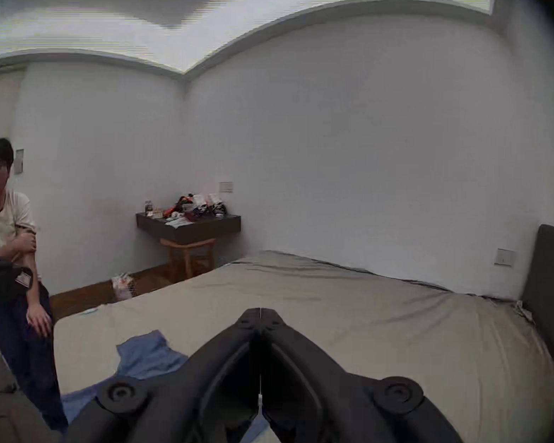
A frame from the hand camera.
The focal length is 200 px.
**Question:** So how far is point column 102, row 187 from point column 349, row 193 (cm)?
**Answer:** 213.6 cm

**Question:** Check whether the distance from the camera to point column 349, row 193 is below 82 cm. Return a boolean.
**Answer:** False

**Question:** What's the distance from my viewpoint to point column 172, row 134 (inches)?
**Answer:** 77.2 in

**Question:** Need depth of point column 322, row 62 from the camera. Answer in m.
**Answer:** 1.077 m

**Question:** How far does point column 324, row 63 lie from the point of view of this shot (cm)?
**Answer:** 107.0 cm

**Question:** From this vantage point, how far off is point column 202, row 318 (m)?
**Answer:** 0.679 m

